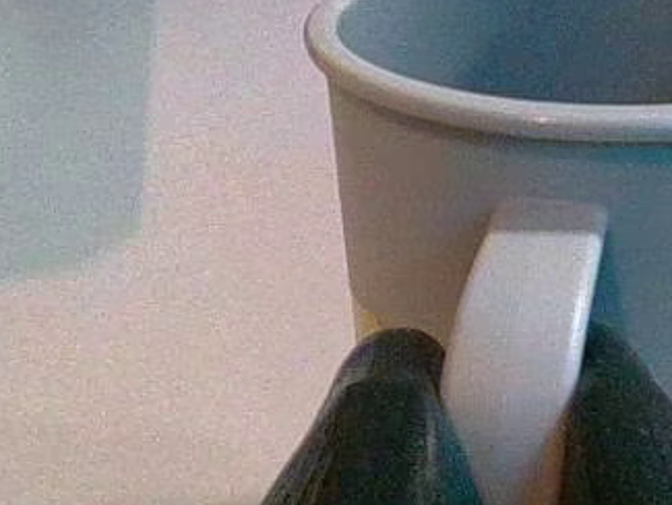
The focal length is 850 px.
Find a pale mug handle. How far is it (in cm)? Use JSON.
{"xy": [524, 309], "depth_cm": 8.0}
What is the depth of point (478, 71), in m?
0.163
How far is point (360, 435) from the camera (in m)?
0.070
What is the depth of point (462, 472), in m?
0.079
